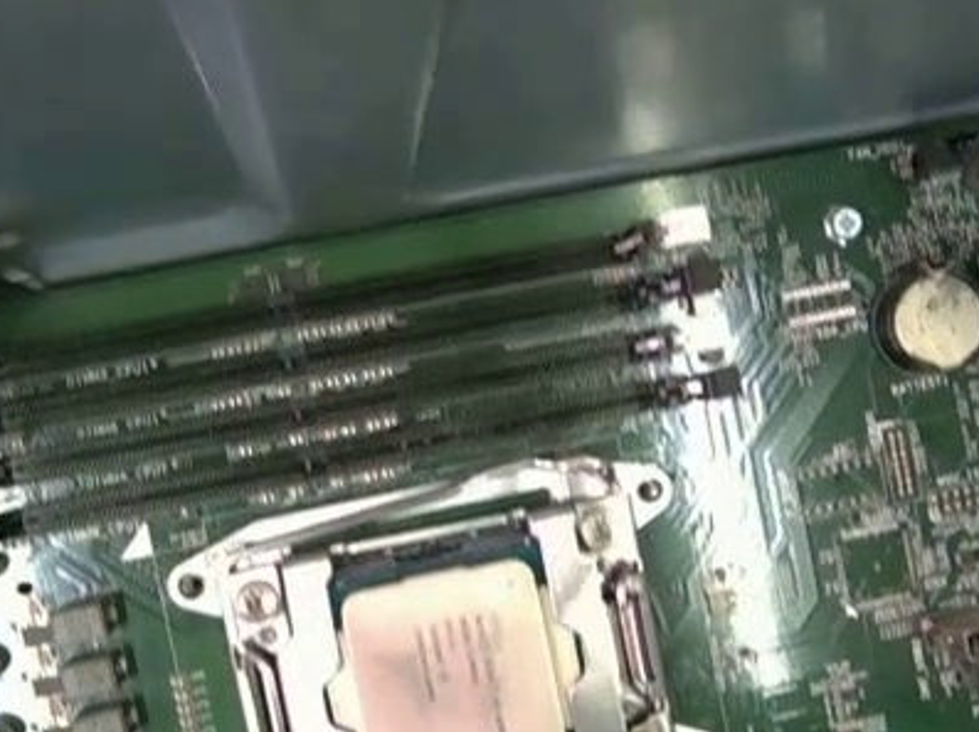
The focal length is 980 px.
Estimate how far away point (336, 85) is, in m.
0.122
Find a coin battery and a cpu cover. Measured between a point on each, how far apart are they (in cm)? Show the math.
Coin battery: pixel (933, 316), depth ~ 20.0 cm
Cpu cover: pixel (297, 686), depth ~ 19.0 cm
Gap in the image plane ~ 14.9 cm
Depth gap = 20.0 - 19.0 = 1.0 cm
Distance = sqrt(gap in the image plane**2 + depth gap**2) = sqrt(14.9**2 + 1.0**2) = 14.9 cm
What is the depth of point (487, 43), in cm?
11.7
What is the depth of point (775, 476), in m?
0.204
